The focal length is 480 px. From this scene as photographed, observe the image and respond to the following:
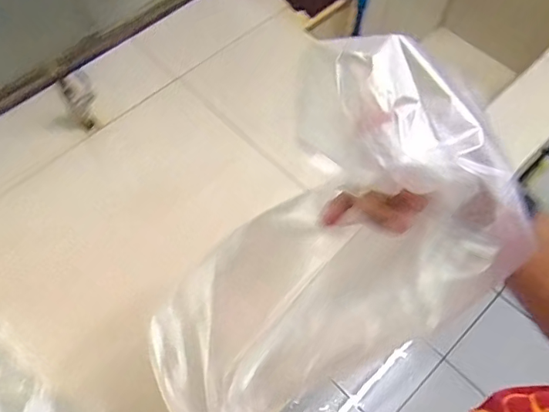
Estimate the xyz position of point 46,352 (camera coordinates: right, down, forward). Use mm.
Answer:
(-436, 280, 897)

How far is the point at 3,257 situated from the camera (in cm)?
88.7

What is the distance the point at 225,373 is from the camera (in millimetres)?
423

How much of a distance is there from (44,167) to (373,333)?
2.554ft

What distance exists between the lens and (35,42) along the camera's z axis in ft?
3.159

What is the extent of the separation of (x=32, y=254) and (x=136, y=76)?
16.03 inches

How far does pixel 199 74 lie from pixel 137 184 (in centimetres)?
25.7

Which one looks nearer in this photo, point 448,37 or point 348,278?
point 348,278

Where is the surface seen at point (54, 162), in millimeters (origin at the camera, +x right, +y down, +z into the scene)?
(-427, -84, 920)

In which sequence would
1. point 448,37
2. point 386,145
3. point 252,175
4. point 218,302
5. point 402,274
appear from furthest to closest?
point 448,37 > point 252,175 > point 218,302 > point 402,274 > point 386,145

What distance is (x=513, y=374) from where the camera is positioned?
1.949ft

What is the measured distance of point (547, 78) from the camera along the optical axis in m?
1.184

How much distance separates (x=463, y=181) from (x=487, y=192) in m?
0.014

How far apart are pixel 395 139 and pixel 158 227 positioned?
78.5cm

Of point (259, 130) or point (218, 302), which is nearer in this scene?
point (218, 302)

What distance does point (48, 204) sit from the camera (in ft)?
3.013

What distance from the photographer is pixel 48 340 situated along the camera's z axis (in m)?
0.904

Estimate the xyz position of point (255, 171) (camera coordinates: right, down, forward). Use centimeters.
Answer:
(-3.7, -6.6, 92.9)

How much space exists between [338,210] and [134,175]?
0.722 metres

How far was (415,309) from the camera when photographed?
1.105 ft

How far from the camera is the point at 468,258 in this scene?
0.304 metres

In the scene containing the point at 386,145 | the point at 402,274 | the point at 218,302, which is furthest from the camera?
the point at 218,302

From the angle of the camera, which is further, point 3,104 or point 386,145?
point 3,104
